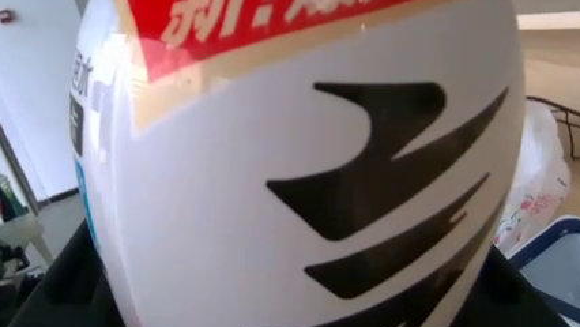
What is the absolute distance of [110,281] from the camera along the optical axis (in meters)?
0.069

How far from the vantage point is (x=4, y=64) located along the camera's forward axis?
9.990 ft

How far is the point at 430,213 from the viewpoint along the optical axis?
0.209 ft

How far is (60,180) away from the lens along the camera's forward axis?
11.059 feet

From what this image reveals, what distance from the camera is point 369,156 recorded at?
0.058m

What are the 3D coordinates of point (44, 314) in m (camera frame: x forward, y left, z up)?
(0.070, 0.042, -0.026)

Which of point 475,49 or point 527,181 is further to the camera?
point 527,181

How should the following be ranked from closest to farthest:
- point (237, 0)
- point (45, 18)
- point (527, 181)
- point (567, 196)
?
1. point (237, 0)
2. point (527, 181)
3. point (567, 196)
4. point (45, 18)

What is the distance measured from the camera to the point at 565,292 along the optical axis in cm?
31.3

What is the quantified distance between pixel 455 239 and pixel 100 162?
5.2cm

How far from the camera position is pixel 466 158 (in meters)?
0.063

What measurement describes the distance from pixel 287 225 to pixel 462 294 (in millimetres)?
35

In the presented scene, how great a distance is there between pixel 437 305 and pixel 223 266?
3.5 centimetres

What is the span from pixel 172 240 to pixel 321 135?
0.081 feet

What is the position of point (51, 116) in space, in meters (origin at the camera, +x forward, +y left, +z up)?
(3.259, 1.840, 0.364)

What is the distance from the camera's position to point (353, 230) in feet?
0.198

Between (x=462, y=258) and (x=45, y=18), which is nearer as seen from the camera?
(x=462, y=258)

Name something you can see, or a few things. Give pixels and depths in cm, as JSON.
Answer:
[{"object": "red-and-white label", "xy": [307, 176], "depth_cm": 5.7}]
